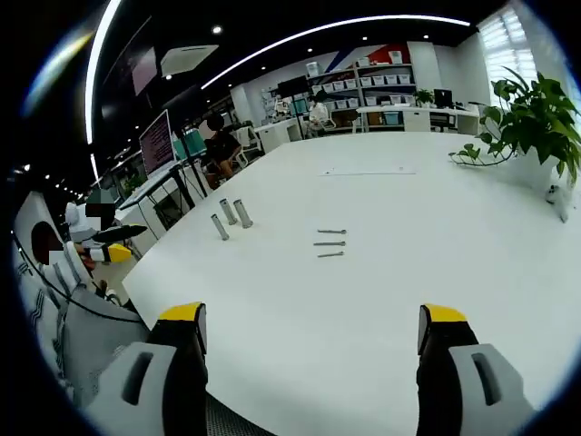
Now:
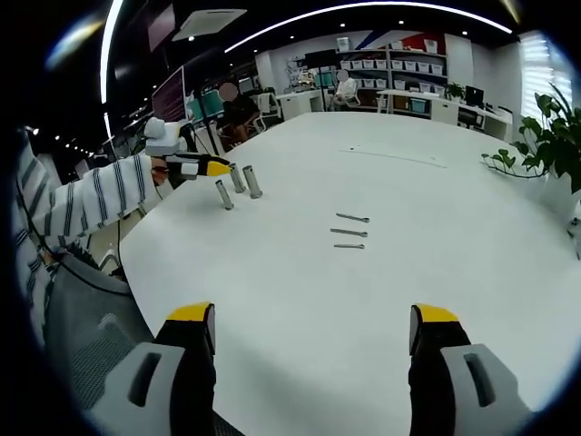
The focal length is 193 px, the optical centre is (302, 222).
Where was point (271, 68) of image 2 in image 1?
[247, 101]
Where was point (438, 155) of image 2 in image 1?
[409, 163]
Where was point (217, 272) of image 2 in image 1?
[220, 294]
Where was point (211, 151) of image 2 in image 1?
[198, 188]
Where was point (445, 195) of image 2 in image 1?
[416, 198]
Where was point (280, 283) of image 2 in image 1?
[276, 294]
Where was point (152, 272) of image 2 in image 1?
[159, 301]
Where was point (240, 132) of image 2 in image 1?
[224, 167]
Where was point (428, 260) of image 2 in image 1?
[403, 255]
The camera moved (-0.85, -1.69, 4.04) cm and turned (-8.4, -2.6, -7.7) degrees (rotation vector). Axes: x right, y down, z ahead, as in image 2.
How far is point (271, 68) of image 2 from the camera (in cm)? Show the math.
Same point in image 1: (247, 101)
Lens distortion: too large to triangulate
Depth ≈ 436.0 cm
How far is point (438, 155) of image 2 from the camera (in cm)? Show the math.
Same point in image 1: (409, 163)
Lens distortion: too large to triangulate
Depth ≈ 40.5 cm
